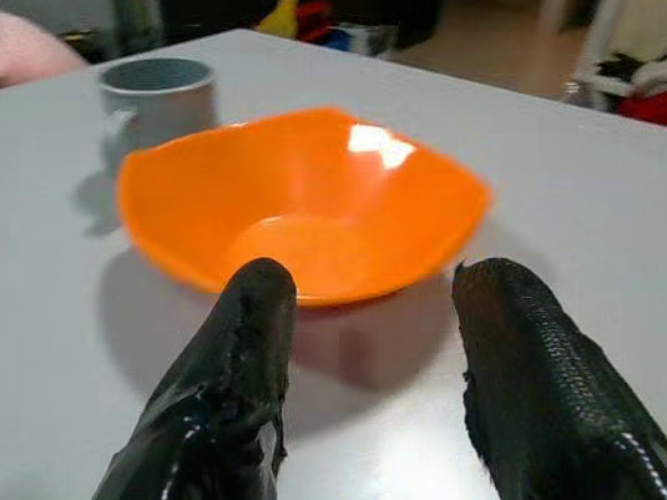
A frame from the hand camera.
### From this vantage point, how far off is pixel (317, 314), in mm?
266 mm

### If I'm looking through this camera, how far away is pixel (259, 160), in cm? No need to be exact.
33 cm

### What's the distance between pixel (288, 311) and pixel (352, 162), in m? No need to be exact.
0.25 m

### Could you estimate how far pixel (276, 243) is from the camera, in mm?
306 mm

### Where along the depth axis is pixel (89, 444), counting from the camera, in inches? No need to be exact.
8 in

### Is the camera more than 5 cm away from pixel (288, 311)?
yes

